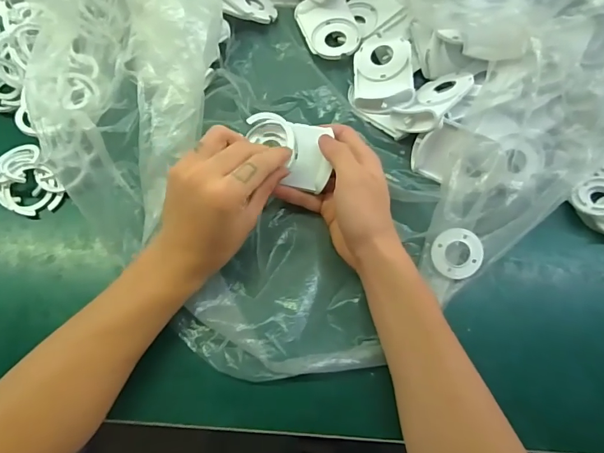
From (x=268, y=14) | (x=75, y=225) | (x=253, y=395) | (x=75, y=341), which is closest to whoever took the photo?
(x=75, y=341)

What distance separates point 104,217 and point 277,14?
29.6 centimetres

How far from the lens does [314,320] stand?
355 mm

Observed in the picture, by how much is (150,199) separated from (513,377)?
35.7 cm

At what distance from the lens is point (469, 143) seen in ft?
1.232

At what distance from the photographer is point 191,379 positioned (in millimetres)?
350

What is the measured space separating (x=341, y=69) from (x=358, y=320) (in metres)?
0.267

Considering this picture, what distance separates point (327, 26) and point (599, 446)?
47.3cm

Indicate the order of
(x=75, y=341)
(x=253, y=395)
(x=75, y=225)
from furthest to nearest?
(x=75, y=225)
(x=253, y=395)
(x=75, y=341)

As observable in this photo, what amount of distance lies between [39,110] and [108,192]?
102 mm

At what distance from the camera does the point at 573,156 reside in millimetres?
400

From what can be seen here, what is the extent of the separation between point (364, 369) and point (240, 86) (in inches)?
11.60

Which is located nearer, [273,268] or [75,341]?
[75,341]

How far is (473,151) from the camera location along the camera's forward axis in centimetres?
37.7

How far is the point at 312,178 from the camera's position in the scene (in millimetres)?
377

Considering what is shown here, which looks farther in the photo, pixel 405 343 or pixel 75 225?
pixel 75 225

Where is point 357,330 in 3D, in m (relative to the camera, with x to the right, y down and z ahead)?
(0.048, 0.090, 0.365)

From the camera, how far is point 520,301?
38.9cm

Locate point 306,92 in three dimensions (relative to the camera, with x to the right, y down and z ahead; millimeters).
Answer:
(5, -137, 433)

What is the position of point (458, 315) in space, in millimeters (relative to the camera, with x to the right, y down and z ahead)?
(138, 79, 372)

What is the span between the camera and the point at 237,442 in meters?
0.477

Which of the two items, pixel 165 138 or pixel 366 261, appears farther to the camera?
pixel 165 138

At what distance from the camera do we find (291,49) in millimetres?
460
